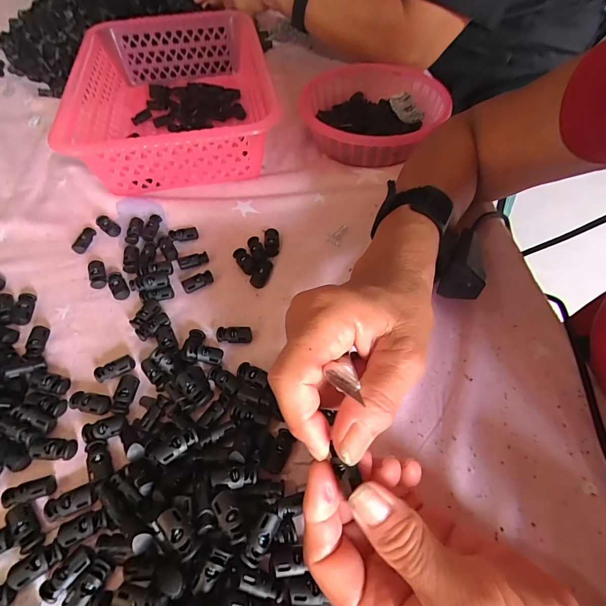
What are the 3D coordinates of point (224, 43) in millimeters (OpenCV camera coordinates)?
(-111, -366, 505)

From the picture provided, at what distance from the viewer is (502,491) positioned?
229mm

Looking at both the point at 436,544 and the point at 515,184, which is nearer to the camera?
the point at 436,544

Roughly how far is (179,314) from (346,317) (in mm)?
183

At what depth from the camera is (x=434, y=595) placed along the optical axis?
0.462 feet

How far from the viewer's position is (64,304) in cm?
31.5

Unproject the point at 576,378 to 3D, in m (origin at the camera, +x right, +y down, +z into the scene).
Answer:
(0.205, 0.056, 0.268)

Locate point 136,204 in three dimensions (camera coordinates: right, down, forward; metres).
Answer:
(-0.174, -0.102, 0.372)

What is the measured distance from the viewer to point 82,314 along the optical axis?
0.309 meters

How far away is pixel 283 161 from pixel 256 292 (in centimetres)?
18.6

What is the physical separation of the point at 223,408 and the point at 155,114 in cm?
41.8

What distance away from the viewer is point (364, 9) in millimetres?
478

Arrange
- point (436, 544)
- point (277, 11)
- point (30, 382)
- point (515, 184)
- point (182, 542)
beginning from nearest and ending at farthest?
point (436, 544) < point (182, 542) < point (30, 382) < point (515, 184) < point (277, 11)

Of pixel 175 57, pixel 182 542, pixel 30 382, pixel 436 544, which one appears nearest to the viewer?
pixel 436 544

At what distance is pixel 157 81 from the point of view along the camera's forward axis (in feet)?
1.713

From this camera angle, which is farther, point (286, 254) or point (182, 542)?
point (286, 254)

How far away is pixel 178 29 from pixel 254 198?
0.301 metres

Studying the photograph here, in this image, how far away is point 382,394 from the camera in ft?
0.556

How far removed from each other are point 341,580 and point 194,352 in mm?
172

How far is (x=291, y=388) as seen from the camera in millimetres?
162

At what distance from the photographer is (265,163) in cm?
41.8

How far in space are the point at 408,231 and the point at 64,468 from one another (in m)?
0.284

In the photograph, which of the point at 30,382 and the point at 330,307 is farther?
the point at 30,382
